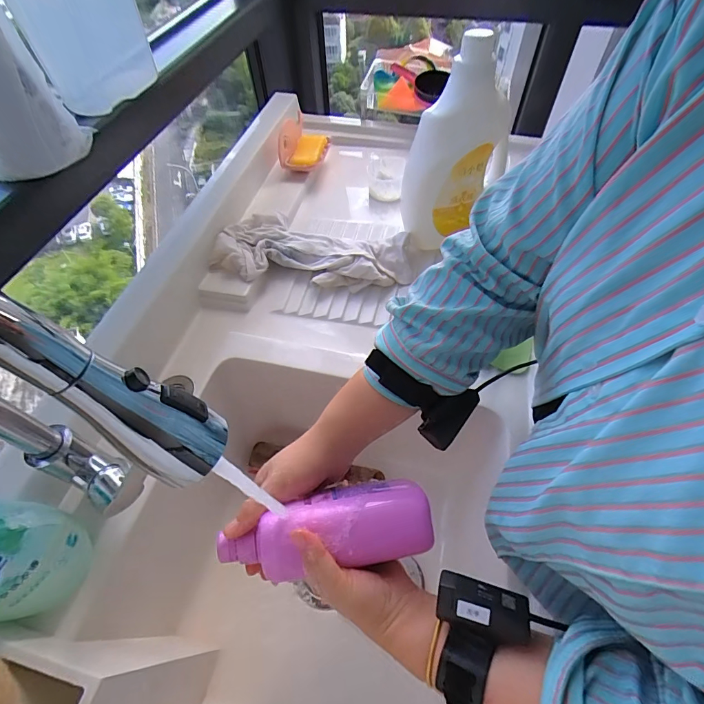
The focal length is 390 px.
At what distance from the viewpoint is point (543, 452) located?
0.290m

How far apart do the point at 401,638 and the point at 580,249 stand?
33.7cm

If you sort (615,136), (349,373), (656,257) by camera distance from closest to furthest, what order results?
(656,257) → (615,136) → (349,373)

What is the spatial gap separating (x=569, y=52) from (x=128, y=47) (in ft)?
2.807

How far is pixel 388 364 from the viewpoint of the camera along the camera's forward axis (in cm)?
39.2

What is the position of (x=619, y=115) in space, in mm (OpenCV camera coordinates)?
(160, -142, 236)

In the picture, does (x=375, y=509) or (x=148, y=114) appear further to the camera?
(x=148, y=114)

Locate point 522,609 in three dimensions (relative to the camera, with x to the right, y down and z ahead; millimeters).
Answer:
(133, 201, 307)

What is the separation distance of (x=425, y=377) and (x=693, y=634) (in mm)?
240

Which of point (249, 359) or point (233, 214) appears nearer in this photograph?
point (249, 359)

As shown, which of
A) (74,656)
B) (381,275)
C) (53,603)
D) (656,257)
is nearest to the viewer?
(656,257)

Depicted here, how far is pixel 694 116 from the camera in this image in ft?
0.598

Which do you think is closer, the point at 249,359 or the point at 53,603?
the point at 53,603

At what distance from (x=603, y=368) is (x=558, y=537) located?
4.74 inches

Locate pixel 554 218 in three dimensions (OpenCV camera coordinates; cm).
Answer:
(15.0, -9.9, 29.2)

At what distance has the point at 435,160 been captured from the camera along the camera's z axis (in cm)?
58.7

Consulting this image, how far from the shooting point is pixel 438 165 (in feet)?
1.948

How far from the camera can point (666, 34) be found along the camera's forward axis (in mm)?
206

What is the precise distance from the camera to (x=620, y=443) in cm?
21.6

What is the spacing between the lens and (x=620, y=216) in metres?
0.226

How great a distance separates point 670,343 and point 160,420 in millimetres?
277

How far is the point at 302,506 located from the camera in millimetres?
376

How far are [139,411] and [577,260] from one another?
0.289 meters
